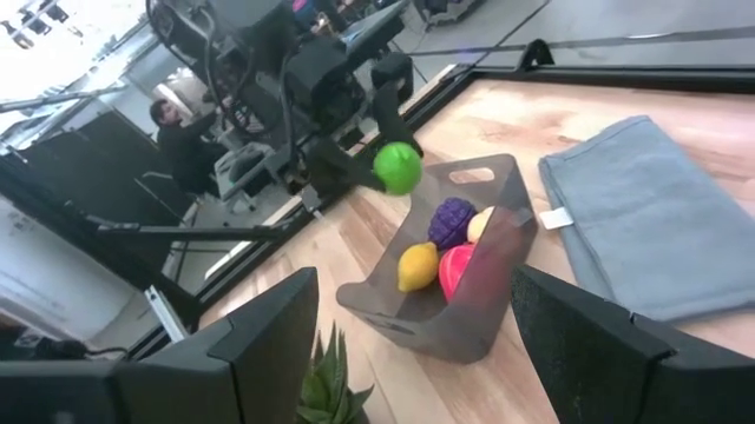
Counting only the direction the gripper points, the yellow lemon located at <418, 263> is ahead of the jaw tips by 0.269 meters.
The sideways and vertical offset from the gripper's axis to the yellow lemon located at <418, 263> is 0.031 meters to the right and 0.138 meters down.
